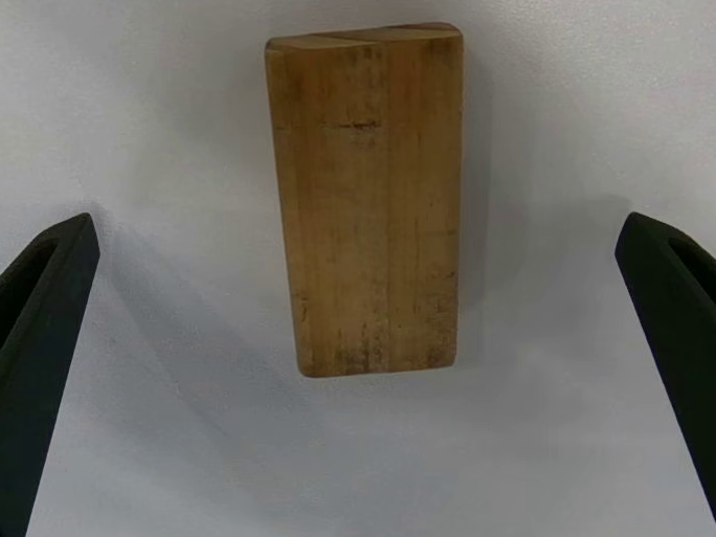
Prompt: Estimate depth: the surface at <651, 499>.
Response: About 19.4 cm

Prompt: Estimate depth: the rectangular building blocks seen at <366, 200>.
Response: About 11.8 cm

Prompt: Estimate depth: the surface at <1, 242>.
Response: About 13.7 cm

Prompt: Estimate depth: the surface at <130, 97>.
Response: About 12.7 cm

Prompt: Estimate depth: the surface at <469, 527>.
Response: About 19.1 cm

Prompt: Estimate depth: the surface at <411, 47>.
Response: About 10.8 cm

